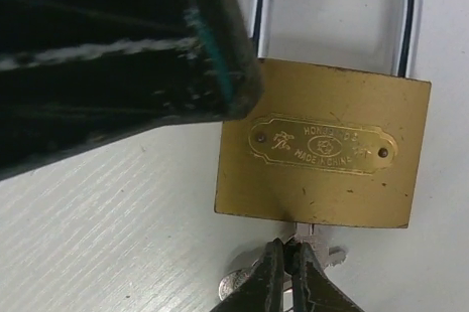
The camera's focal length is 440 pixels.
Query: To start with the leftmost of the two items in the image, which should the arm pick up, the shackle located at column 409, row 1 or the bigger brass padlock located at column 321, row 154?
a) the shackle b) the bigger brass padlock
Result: b
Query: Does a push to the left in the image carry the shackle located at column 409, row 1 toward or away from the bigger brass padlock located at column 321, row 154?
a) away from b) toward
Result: b
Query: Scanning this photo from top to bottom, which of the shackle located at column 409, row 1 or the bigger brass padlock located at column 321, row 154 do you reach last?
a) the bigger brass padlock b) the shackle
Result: a
